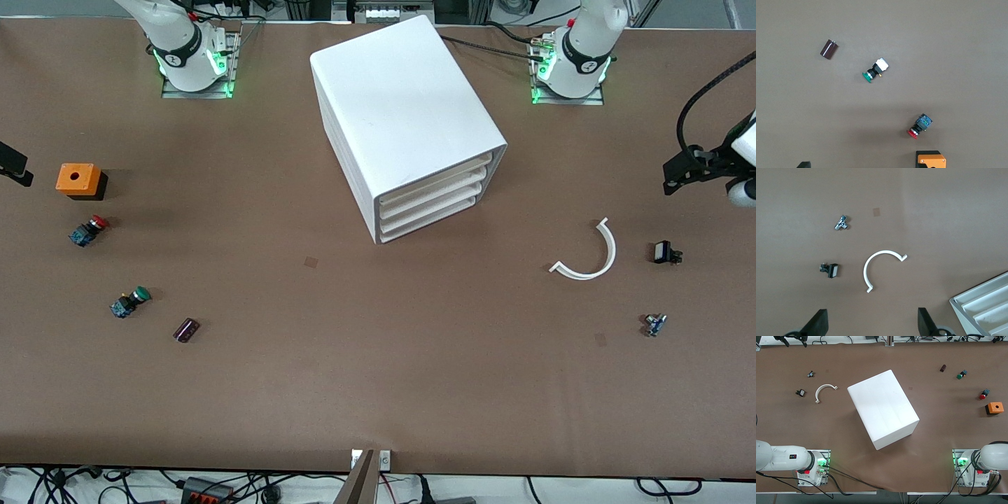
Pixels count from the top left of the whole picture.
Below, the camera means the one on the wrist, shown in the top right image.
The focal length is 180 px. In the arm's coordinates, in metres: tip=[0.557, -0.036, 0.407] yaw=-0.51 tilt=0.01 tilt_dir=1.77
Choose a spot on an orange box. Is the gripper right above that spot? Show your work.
Orange box: at (933, 164)
Going straight down, the gripper lands at: (873, 106)
Offset right in the picture ~ 0.179 m
Offset up in the picture ~ -0.170 m
Picture right, in the arm's axes = (cos(yaw), sin(yaw)) = (cos(-0.51), sin(-0.51)) = (0.873, -0.488)
Picture up, in the arm's axes = (-sin(yaw), cos(yaw)) = (0.488, 0.873)
Move = offset right * picture right + offset up * picture up = 0.179 * (0.873, -0.488) + (-0.170) * (0.488, 0.873) = (0.073, -0.236) m
New position = tip + move = (0.557, -0.036) + (0.073, -0.236) = (0.630, -0.272) m
Distance to move = sqrt(0.073**2 + (-0.236)**2) = 0.247 m
Lined up (within 0.02 m)? 0.247 >= 0.02, so no
